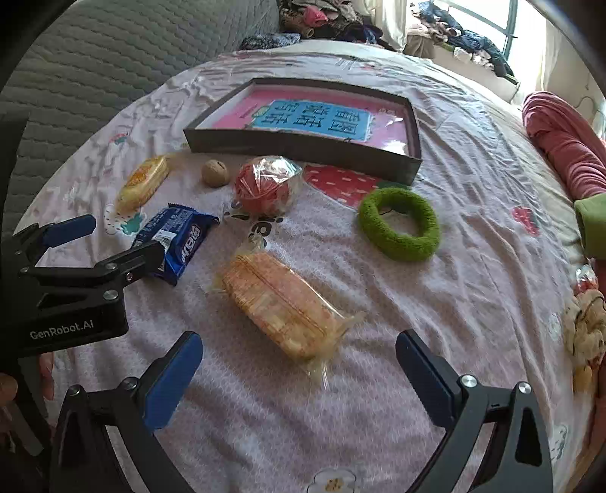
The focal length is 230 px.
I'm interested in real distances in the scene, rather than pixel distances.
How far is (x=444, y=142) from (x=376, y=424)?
378 millimetres

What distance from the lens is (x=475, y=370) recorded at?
0.413ft

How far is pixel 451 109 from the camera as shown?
0.361m

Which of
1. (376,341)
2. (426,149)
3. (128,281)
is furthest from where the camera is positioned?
(426,149)

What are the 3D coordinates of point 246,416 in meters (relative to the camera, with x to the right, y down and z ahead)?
(-0.032, 0.091, 0.115)

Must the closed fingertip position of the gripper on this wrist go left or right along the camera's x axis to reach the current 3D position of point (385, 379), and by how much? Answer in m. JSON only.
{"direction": "right", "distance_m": 0.053}

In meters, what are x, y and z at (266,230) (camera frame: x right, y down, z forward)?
(-0.030, -0.029, 0.195)

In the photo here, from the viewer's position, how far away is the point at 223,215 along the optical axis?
0.206 m

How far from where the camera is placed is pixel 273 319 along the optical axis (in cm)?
12.9

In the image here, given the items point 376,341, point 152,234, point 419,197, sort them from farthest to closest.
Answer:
point 419,197 > point 152,234 > point 376,341

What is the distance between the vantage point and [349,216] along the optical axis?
0.201m

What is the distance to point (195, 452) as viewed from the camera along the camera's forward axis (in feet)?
0.329

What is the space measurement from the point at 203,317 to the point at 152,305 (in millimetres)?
49

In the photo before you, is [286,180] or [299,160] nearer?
[286,180]

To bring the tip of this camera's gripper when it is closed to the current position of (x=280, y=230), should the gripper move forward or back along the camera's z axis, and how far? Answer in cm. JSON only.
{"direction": "forward", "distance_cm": 6.5}

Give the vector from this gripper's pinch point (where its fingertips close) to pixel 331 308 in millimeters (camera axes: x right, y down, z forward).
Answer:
(16, -12, 1)

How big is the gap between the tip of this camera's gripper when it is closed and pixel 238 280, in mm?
50

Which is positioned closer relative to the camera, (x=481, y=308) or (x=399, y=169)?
(x=481, y=308)

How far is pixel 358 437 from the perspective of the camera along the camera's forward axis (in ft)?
0.362

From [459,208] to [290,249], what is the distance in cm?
19.2

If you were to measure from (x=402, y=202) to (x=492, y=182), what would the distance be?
0.205 m

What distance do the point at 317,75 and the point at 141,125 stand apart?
0.407m

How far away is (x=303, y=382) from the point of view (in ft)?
0.426

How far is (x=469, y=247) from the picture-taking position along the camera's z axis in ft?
0.597

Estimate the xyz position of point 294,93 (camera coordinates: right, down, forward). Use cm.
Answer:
(-1.2, -32.7, 35.6)

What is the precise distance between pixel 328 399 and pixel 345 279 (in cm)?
8.4

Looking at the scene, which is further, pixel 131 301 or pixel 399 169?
pixel 399 169
